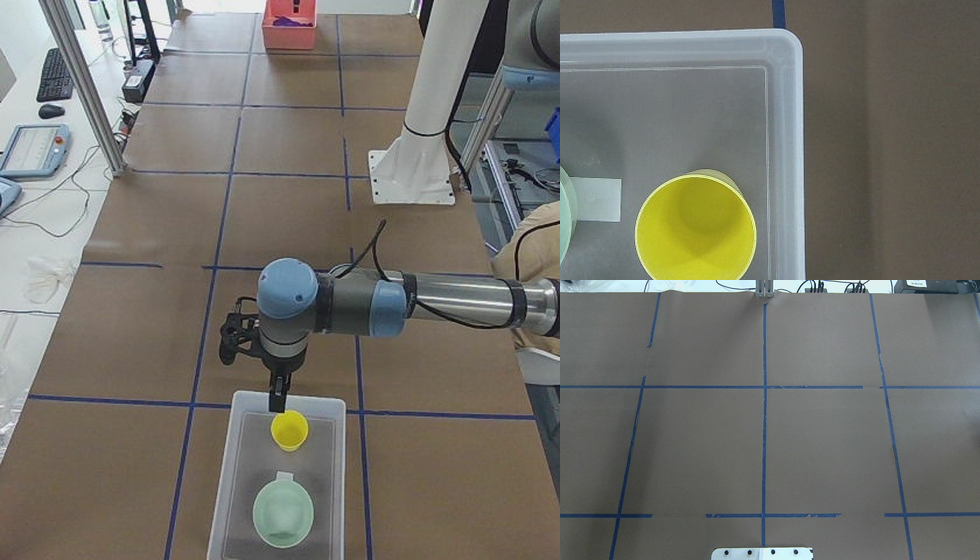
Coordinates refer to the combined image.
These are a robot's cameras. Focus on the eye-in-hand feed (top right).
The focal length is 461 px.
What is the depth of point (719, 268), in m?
0.317
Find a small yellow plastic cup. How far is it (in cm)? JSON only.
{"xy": [696, 235], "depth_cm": 35.6}
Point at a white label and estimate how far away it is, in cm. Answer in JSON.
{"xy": [596, 198], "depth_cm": 37.4}
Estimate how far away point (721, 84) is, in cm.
37.2
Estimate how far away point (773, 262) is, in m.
0.367
